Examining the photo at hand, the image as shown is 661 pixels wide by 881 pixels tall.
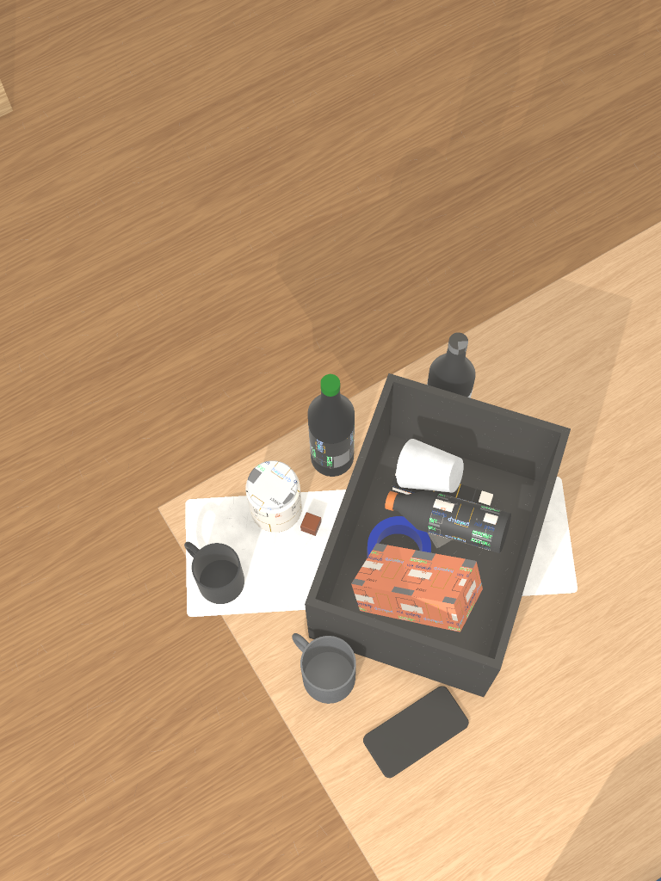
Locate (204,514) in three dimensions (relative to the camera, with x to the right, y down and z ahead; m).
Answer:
(-0.217, 0.127, 2.020)

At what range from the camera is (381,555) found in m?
1.86

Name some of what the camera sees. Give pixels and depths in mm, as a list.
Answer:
- block (311, 524): 1982 mm
- mug (326, 668): 1912 mm

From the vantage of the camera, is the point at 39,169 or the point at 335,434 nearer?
the point at 335,434

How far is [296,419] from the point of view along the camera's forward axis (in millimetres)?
2875

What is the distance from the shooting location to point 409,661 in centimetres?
184.0

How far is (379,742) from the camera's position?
6.107 ft

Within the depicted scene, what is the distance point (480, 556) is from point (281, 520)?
1.122ft

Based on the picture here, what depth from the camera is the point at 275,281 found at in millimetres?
3025

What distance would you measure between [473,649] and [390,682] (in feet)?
0.48

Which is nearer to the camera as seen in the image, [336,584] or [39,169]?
[336,584]

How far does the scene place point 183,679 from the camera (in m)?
2.63

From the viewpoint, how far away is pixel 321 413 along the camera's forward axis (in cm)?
184.7

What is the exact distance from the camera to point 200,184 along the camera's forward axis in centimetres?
314.3

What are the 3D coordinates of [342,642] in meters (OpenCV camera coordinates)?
(0.019, 0.314, 1.825)

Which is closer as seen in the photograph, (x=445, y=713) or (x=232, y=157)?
(x=445, y=713)

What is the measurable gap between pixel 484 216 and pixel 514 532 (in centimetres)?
133.2

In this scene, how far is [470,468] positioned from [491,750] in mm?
480
